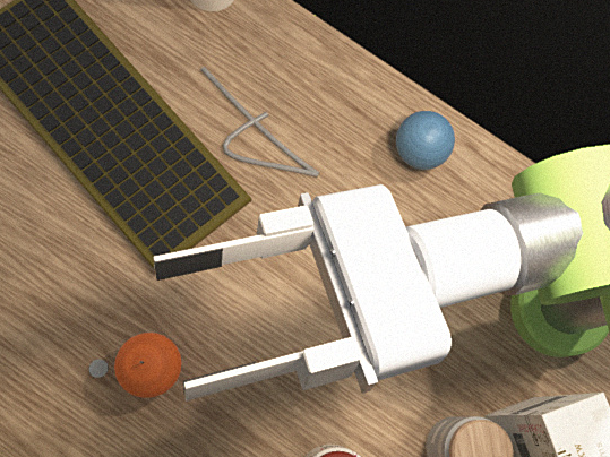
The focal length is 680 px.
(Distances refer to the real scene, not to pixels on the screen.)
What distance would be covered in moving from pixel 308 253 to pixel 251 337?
111mm

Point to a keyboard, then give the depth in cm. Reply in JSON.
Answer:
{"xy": [104, 121], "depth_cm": 77.4}

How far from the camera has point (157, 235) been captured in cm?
74.5

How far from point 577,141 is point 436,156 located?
70.2 cm

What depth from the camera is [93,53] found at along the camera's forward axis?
79.9cm

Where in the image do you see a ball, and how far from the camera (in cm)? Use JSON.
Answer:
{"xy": [424, 139], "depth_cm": 73.5}

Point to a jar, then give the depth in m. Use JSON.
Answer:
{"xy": [470, 449], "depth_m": 0.607}

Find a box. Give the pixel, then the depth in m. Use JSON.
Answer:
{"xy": [568, 456], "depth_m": 0.553}

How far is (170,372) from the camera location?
67.4cm

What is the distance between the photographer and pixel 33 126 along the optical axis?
0.77m

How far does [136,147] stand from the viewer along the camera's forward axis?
2.519 ft

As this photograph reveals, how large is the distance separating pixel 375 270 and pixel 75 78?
527mm

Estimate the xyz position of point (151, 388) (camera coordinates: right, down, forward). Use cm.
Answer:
(-14.9, 15.6, 66.8)

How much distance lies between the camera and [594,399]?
1.857ft

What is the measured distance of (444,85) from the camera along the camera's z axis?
1451 mm

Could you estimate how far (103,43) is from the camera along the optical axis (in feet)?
2.63

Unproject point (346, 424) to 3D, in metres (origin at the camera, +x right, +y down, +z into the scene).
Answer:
(0.045, 0.208, 0.713)
